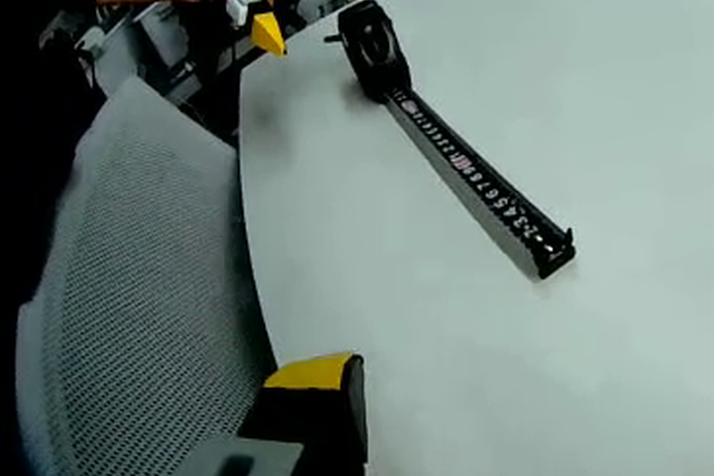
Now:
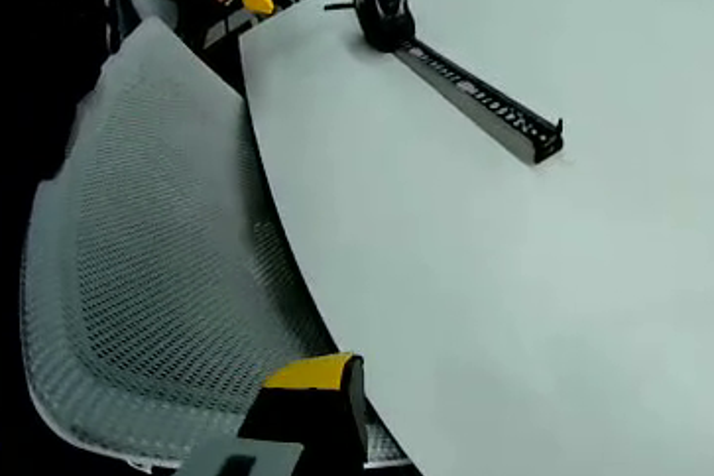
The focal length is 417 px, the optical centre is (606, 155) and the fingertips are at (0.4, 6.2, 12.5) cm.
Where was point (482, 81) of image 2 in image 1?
[479, 156]
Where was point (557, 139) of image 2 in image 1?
[566, 245]
